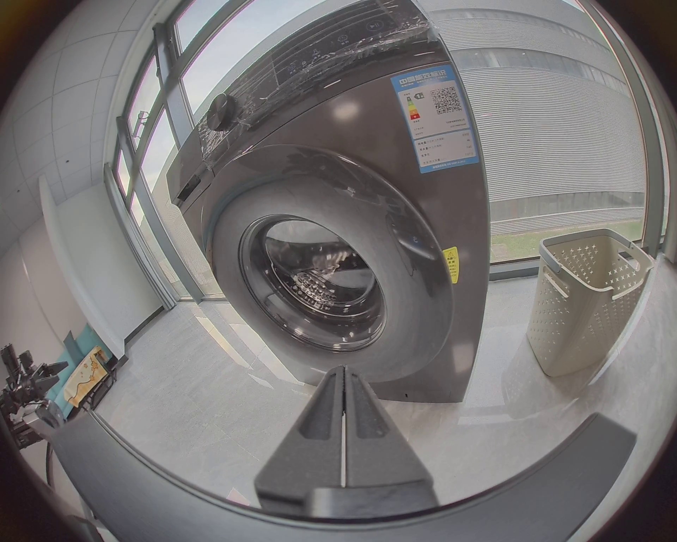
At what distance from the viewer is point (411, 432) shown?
15.16 inches

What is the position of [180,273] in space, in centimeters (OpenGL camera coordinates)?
(-199.1, -4.2, -185.8)

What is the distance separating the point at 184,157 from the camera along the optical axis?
26.2 centimetres

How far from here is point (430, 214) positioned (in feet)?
0.632

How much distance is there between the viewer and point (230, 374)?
0.815 meters

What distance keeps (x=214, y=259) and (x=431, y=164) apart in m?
0.420

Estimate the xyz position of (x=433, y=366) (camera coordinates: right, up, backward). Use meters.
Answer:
(0.200, -0.203, -0.334)

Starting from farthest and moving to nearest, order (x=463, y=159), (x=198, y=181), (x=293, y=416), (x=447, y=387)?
1. (x=293, y=416)
2. (x=447, y=387)
3. (x=198, y=181)
4. (x=463, y=159)

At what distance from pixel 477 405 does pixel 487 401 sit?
3.3 centimetres

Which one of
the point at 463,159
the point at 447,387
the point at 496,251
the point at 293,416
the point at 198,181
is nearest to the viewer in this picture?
the point at 463,159

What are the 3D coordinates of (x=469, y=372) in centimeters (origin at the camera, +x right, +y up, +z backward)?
(27.9, -21.6, -30.7)

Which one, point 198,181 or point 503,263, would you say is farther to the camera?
point 503,263

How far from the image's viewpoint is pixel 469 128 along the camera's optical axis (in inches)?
5.07

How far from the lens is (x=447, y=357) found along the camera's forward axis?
1.004ft

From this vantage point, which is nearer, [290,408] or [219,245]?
[219,245]

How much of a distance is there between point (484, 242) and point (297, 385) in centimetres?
76.7

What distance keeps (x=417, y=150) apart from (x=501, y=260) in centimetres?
88.3

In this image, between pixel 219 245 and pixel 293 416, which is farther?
pixel 293 416

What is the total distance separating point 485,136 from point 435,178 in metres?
0.674

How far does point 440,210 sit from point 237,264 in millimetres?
368

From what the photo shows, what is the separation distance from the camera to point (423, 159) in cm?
16.3

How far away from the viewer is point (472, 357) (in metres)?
0.283

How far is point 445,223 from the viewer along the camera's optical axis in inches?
7.52
